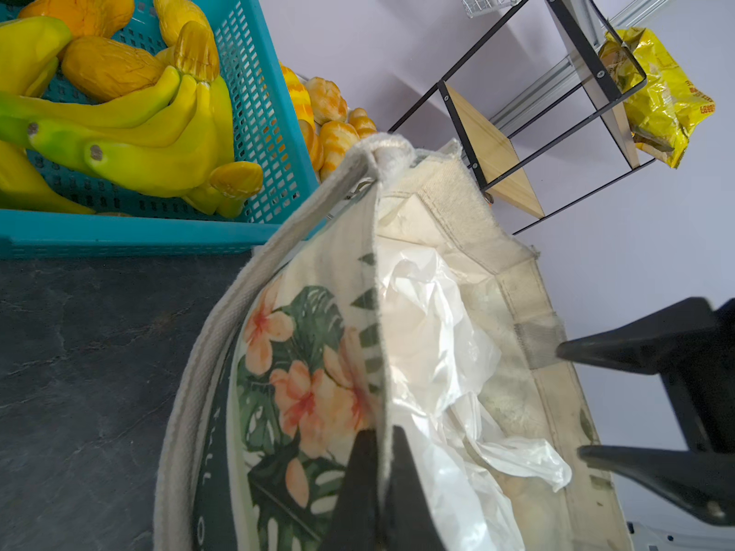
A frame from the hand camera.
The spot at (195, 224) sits 21.0 centimeters from the camera.
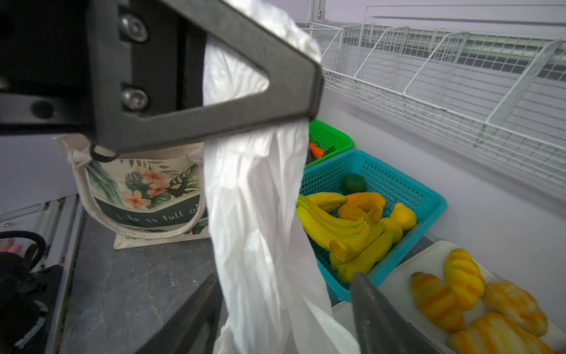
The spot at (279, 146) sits 7.1 centimeters from the camera.
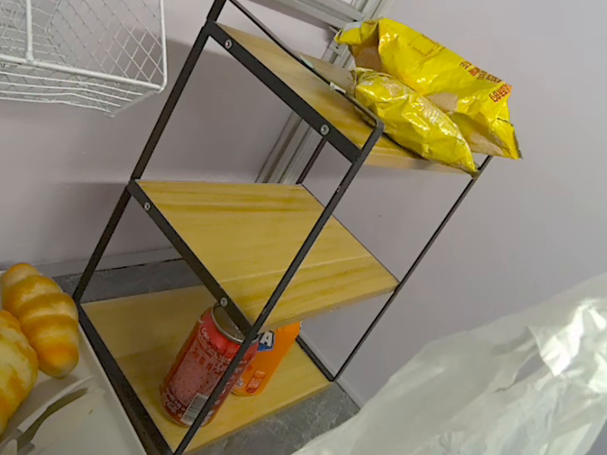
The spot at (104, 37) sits 56.3 centimeters from the camera.
